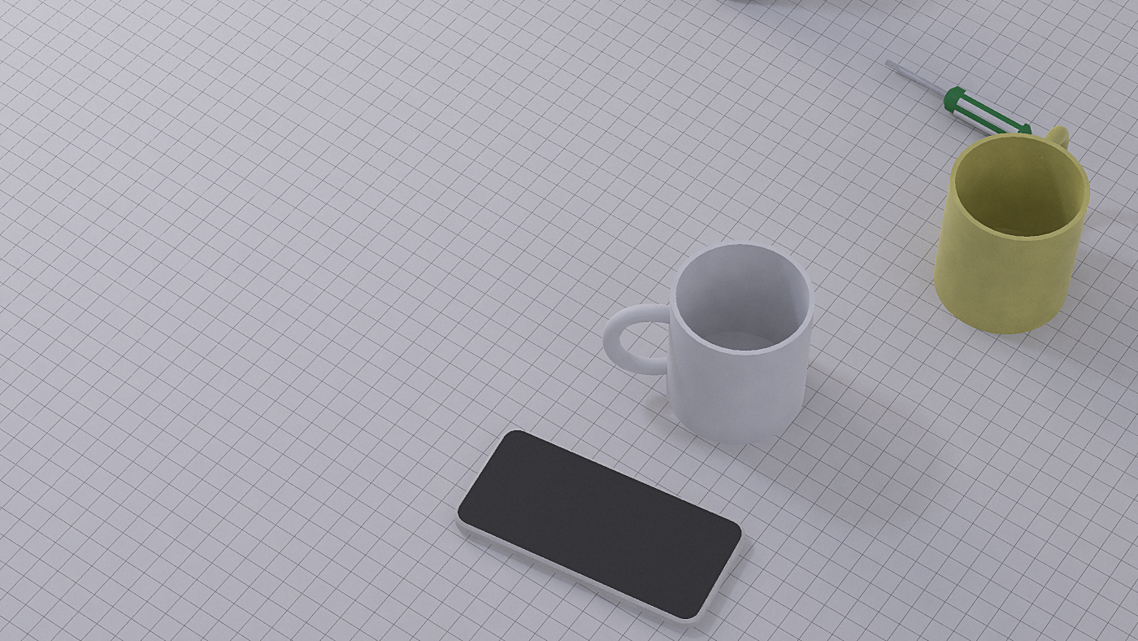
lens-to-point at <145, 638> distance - 5.0 ft
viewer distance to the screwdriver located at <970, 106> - 5.6 ft
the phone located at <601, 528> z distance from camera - 5.1 ft
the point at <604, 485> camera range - 5.1 ft
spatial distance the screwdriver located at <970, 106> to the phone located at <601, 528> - 1.2 ft
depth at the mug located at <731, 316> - 5.3 ft
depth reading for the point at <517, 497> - 5.1 ft
